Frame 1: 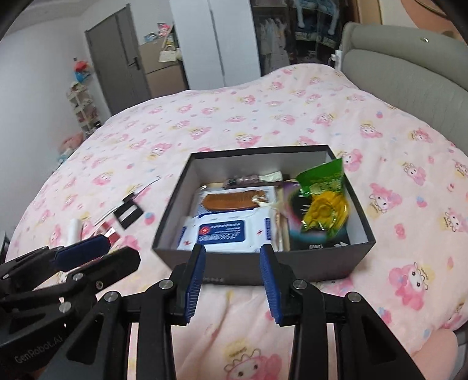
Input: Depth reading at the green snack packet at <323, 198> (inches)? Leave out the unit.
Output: 10.9
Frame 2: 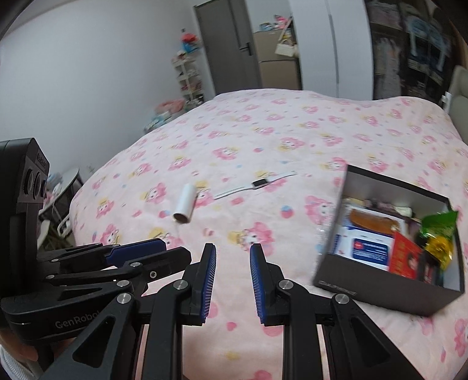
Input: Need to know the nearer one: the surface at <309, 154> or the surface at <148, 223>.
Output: surface at <148, 223>
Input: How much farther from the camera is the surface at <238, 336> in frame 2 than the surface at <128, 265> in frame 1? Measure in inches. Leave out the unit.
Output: 5.1
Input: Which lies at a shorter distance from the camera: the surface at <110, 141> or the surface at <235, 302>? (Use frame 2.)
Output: surface at <235, 302>
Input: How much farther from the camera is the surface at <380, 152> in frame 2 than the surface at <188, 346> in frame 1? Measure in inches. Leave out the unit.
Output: 12.6
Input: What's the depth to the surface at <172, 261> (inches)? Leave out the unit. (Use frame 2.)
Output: 4.9
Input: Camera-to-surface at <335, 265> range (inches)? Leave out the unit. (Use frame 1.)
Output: 8.6
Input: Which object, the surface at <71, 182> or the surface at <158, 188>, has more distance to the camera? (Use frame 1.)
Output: surface at <71, 182>
